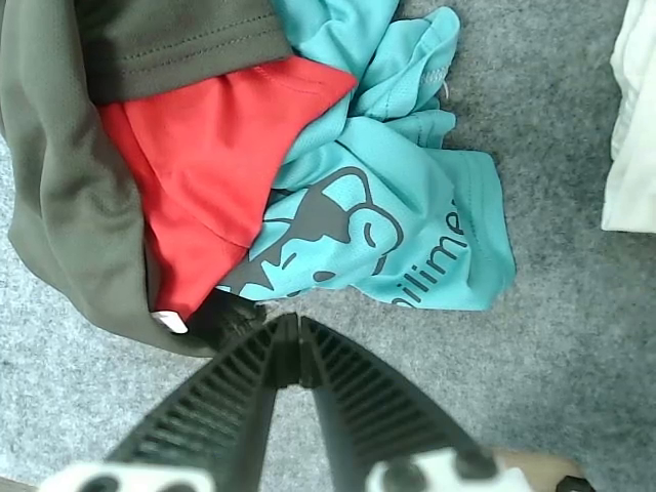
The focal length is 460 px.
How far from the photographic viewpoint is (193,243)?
20.6 centimetres

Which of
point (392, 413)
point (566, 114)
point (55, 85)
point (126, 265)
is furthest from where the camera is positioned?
point (566, 114)

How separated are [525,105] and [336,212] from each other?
0.374 ft

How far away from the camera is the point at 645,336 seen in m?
0.23

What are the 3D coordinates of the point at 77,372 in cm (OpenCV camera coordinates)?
(-15.5, 7.8, 29.0)

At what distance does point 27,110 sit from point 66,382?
0.594ft

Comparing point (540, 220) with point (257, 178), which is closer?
point (257, 178)

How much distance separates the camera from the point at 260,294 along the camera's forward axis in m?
0.22

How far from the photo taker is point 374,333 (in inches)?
10.01

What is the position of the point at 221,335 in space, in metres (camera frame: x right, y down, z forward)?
(-0.055, 0.047, 0.246)

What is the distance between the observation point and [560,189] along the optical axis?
0.23 m

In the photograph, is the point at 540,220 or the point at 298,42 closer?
the point at 298,42

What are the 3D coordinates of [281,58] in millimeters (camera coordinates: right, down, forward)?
(-20, -84, 207)

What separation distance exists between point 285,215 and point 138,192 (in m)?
0.07

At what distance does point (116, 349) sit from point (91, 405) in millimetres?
41

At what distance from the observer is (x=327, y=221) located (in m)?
0.20

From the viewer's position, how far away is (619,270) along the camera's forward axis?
23.1 cm

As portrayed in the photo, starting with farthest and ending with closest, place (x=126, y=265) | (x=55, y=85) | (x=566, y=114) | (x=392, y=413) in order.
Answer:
(x=566, y=114)
(x=126, y=265)
(x=55, y=85)
(x=392, y=413)

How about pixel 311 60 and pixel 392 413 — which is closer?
pixel 392 413

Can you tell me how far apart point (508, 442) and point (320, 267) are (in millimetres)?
144

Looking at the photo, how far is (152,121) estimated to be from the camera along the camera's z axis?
0.20 metres

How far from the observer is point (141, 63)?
189mm

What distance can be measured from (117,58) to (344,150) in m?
0.10
